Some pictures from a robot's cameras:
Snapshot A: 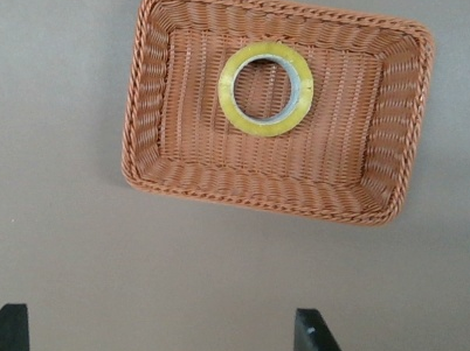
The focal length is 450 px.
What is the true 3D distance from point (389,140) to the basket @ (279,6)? 8.3 inches
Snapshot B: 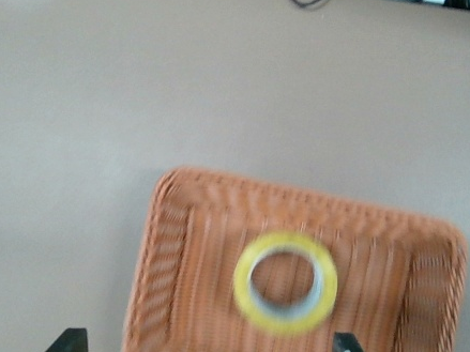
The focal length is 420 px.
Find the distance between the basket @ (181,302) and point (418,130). 14.1 inches
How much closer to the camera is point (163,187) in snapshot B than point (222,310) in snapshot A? 7.7 inches
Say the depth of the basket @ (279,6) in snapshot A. 20.5 inches
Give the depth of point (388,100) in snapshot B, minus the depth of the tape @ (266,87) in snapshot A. -3.2 inches
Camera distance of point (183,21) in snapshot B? 20.9 inches
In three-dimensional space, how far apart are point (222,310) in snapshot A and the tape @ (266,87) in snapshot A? 12.4 inches
